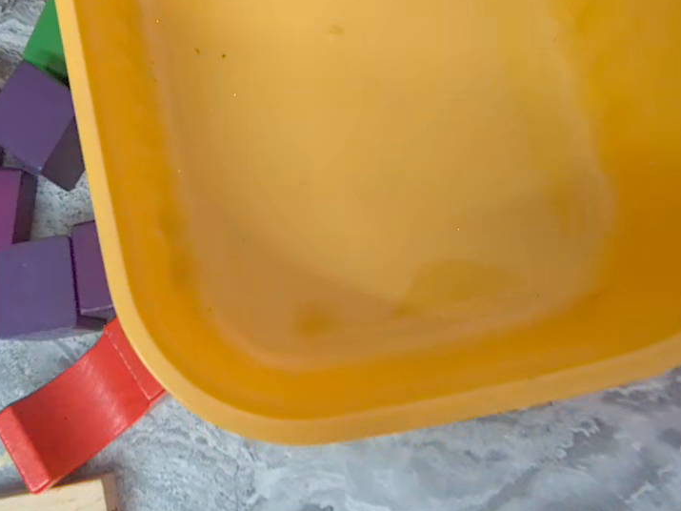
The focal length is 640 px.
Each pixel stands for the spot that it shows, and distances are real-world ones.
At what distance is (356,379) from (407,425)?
1.96 inches

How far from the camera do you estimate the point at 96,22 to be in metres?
0.19

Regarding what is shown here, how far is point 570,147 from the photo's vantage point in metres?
0.24

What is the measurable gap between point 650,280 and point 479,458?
0.230 ft

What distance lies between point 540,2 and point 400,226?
0.279 ft

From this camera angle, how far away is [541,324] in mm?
226

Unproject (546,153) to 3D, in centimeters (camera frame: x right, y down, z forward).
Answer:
(6.3, -3.2, 23.7)

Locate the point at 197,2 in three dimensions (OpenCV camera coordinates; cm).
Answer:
(-5.5, -9.1, 24.0)

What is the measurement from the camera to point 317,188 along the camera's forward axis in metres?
0.23

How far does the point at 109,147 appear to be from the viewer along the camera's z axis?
0.571ft

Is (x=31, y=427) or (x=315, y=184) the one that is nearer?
(x=31, y=427)

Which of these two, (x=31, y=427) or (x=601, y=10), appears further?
(x=601, y=10)

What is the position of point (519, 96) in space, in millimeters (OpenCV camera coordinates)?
(56, -50, 240)

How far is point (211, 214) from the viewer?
23.0 centimetres

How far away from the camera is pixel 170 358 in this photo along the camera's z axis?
0.16m

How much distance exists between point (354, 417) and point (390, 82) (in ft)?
0.40

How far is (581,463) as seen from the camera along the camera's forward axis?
22.9 cm

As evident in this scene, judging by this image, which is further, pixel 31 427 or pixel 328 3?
pixel 328 3

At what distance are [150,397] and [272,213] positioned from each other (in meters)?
0.07

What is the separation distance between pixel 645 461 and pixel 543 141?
0.10 meters

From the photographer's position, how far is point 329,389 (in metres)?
0.20
